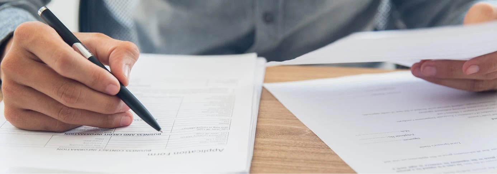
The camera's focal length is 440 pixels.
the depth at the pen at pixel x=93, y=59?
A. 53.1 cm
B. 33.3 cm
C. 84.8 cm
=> B. 33.3 cm
